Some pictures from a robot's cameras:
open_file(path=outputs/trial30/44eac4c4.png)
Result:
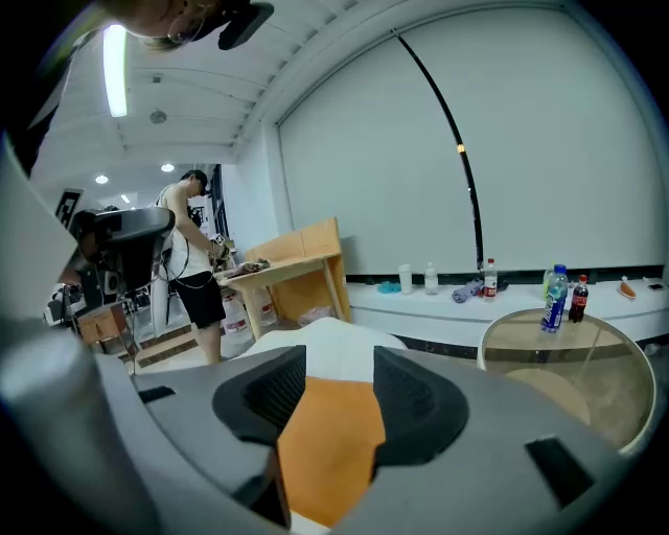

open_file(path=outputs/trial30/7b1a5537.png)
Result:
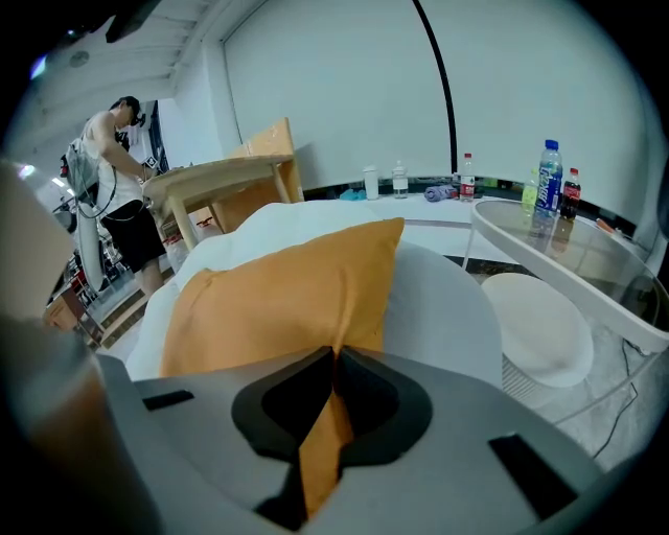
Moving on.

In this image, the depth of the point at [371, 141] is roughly 0.78 m.
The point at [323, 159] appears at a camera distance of 0.97 m.
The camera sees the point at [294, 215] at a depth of 0.37 m.
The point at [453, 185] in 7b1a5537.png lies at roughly 0.71 m from the camera.
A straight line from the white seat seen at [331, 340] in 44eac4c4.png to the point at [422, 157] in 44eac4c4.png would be 1.15 m long.
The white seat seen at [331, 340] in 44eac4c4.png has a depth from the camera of 0.54 m.
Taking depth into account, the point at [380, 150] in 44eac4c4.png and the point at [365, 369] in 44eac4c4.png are 1.30 m apart.
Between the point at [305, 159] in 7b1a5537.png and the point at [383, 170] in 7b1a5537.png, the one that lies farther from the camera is the point at [305, 159] in 7b1a5537.png.
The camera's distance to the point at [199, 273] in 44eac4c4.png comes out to 0.78 m.
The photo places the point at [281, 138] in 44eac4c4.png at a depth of 1.59 m.
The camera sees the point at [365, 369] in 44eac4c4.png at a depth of 0.41 m.
